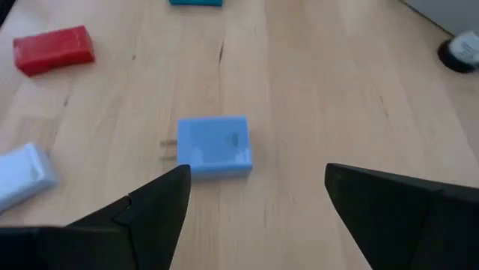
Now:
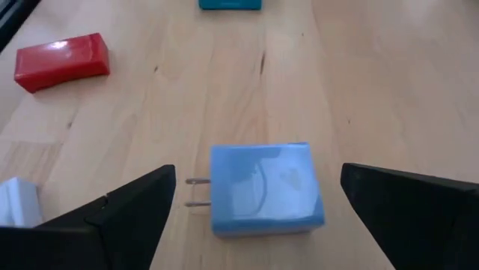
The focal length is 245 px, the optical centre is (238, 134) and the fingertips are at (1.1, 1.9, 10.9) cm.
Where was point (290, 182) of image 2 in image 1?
[232, 142]
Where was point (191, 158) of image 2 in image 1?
[164, 126]
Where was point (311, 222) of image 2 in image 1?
[244, 167]
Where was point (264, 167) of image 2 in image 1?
[215, 133]
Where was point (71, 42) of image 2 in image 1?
[60, 34]
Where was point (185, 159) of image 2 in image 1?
[159, 127]
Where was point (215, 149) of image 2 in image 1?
[181, 122]
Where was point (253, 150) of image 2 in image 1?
[208, 121]
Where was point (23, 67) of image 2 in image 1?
[21, 56]
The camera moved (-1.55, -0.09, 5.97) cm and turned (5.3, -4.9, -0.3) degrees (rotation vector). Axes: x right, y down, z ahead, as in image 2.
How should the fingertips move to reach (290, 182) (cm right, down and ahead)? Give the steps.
Same point in image 1: (232, 142)
Lens distortion: small
With the camera's turn undone = (232, 142) rotated by (-5.3, 4.9, 0.3) degrees = (253, 165)
Parallax in x = 253 - 290 = -37 px
Pixels from centre = 253 - 238 = 15 px
Depth = (focal length × move right - pixels from centre × move ahead) / parallax = (245 × (-1.55) - 15 × 5.97) / (-37) = (-379.75 - 89.55) / (-37) = -469.3 / (-37) = 12.7 cm
Right of the camera = (x - centre x) × depth / focal length = (290 - 238) × 12.7 / 245 = 2.7 cm
Down from the camera = (y - centre y) × depth / focal length = (182 - 134) × 12.7 / 245 = 2.5 cm
From the fingertips = (right, down, depth) - fingertips = (2.7, 2.5, 12.7) - (1.1, 1.9, 10.9) = (1.6, 0.6, 1.8) cm
Between the fingers? maybe
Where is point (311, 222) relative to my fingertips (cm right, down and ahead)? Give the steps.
Same point in image 1: (244, 167)
Lens distortion: small
With the camera's turn undone = (244, 167) rotated by (-5.3, 4.9, 0.3) degrees = (265, 191)
Parallax in x = 265 - 311 = -46 px
Pixels from centre = 265 - 238 = 27 px
Depth = (focal length × move right - pixels from centre × move ahead) / parallax = (245 × (-1.55) - 27 × 5.97) / (-46) = (-379.75 - 161.19) / (-46) = -540.94 / (-46) = 11.8 cm
Right of the camera = (x - centre x) × depth / focal length = (311 - 238) × 11.8 / 245 = 3.5 cm
Down from the camera = (y - centre y) × depth / focal length = (222 - 134) × 11.8 / 245 = 4.2 cm
From the fingertips = (right, down, depth) - fingertips = (3.5, 4.2, 11.8) - (1.1, 1.9, 10.9) = (2.4, 2.3, 0.9) cm
Between the fingers? no
